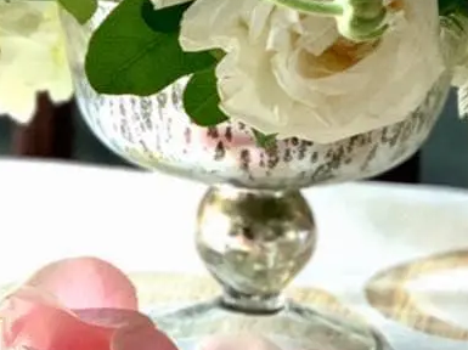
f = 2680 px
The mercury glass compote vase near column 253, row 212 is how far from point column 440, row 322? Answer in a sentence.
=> Going straight from point column 440, row 322 to the mercury glass compote vase near column 253, row 212 covers 0.13 m.
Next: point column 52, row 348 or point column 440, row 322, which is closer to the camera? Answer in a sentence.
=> Point column 52, row 348 and point column 440, row 322 differ in depth, and the closer of them is point column 52, row 348.
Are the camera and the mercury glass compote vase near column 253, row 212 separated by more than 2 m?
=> no
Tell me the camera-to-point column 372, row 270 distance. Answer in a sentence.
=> Point column 372, row 270 is at a depth of 1.42 m.
